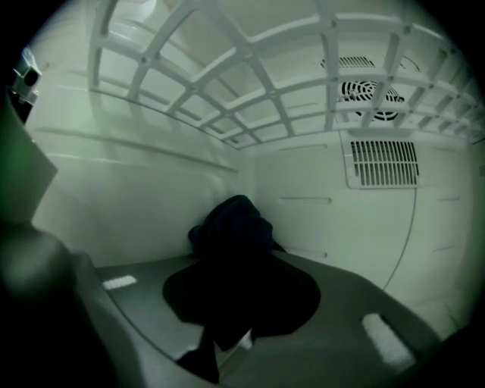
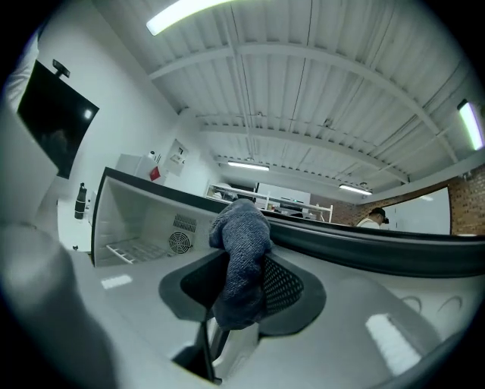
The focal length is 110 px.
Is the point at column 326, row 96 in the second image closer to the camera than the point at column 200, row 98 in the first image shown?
no
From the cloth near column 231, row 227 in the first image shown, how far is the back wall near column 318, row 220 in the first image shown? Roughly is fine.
about 9 centimeters
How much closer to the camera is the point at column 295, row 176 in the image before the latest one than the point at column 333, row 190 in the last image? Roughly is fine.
298 centimeters
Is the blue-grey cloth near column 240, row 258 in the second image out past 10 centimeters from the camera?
no
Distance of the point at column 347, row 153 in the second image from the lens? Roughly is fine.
about 179 centimeters
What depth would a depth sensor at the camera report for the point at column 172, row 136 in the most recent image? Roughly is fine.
about 176 centimeters
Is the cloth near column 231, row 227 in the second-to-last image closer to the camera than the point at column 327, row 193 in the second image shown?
yes
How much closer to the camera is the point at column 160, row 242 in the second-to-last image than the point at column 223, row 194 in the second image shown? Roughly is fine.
392 centimeters
